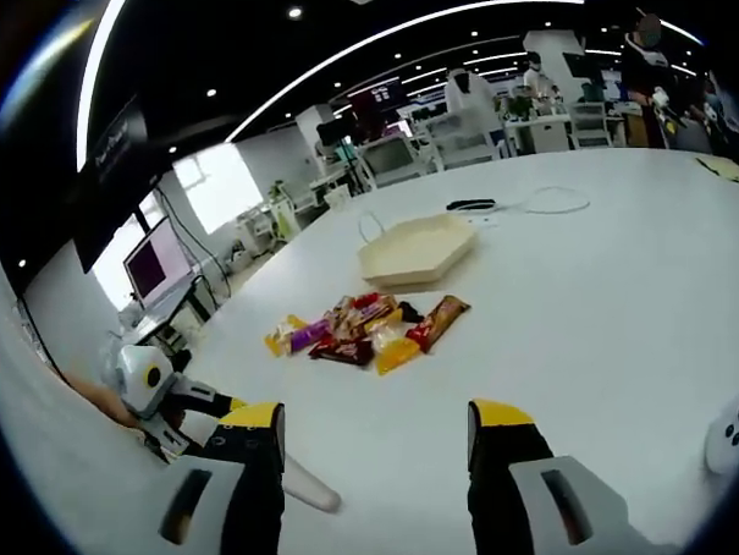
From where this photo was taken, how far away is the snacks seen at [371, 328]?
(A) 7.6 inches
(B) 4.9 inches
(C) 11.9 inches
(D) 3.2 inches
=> (C) 11.9 inches
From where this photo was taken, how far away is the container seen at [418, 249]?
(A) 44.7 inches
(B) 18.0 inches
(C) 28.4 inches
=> (B) 18.0 inches
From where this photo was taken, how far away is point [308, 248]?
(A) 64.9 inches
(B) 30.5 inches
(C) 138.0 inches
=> (B) 30.5 inches
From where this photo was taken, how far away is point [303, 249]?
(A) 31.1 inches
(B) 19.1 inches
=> (A) 31.1 inches
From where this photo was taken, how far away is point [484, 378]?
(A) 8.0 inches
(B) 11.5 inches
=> (A) 8.0 inches
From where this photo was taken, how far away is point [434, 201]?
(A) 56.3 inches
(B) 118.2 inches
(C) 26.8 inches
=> (C) 26.8 inches
